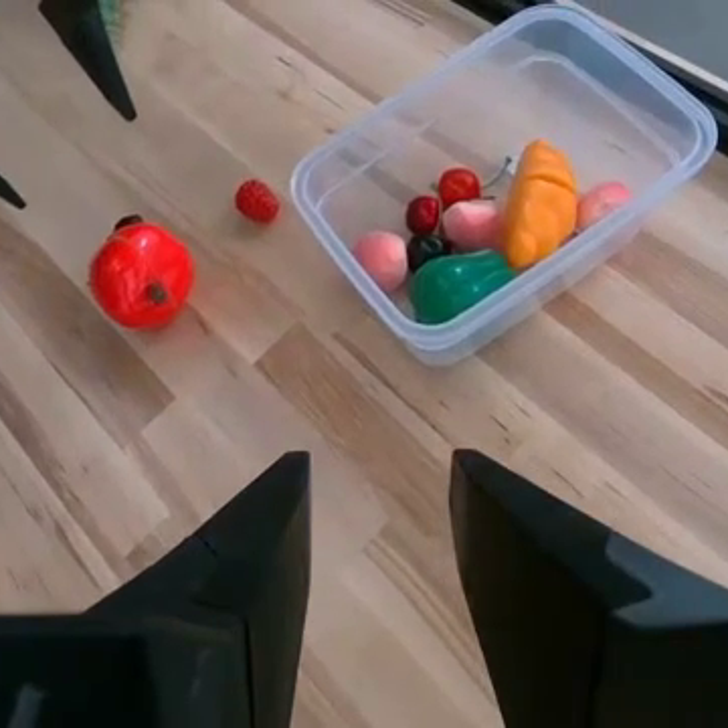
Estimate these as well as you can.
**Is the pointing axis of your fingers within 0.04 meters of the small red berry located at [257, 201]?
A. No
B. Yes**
A.

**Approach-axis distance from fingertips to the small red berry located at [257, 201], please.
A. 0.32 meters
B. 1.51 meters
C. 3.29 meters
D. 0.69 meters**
A.

